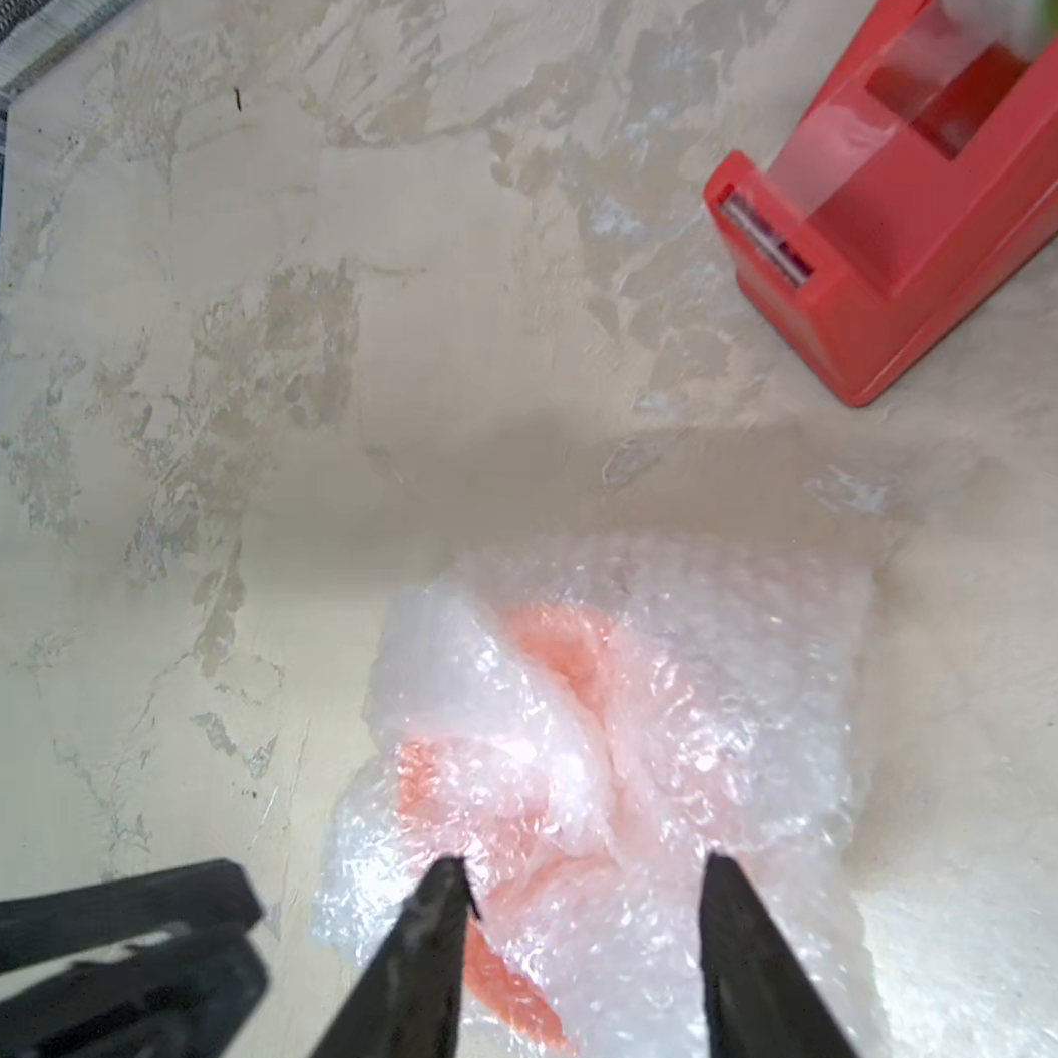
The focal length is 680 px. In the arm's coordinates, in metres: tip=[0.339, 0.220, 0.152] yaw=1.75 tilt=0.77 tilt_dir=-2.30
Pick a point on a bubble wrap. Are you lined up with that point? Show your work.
Bubble wrap: pixel (610, 700)
Where the gripper would land if it went straight down: (750, 787)
Offset right in the picture ≈ -0.039 m
Offset up in the picture ≈ 0.016 m
Picture right, in the arm's axes = (cos(yaw), sin(yaw)) = (cos(1.75), sin(1.75)) = (-0.178, 0.984)
Picture up, in the arm's axes = (-sin(yaw), cos(yaw)) = (-0.984, -0.178)
Move = offset right × picture right + offset up × picture up = -0.039 × (-0.178, 0.984) + 0.016 × (-0.984, -0.178) = (-0.009, -0.041) m
Goal = tip + move = (0.339, 0.220) + (-0.009, -0.041) = (0.330, 0.179) m
Distance to move = √((-0.009)² + (-0.041)²) = 0.042 m
Lined up (within 0.02 m)? 0.042 ≥ 0.02, so no
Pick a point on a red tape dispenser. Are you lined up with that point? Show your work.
Red tape dispenser: pixel (1018, 69)
Where the gripper would land if it went straight down: (750, 787)
Offset right in the picture ≈ 0.062 m
Offset up in the picture ≈ 0.152 m
Picture right, in the arm's axes = (cos(yaw), sin(yaw)) = (cos(1.75), sin(1.75)) = (-0.178, 0.984)
Picture up, in the arm's axes = (-sin(yaw), cos(yaw)) = (-0.984, -0.178)
Move = offset right × picture right + offset up × picture up = 0.062 × (-0.178, 0.984) + 0.152 × (-0.984, -0.178) = (-0.161, 0.034) m
Goal = tip + move = (0.339, 0.220) + (-0.161, 0.034) = (0.178, 0.254) m
Distance to move = √((-0.161)² + 0.034²) = 0.165 m
Lined up (within 0.02 m)? 0.165 ≥ 0.02, so no
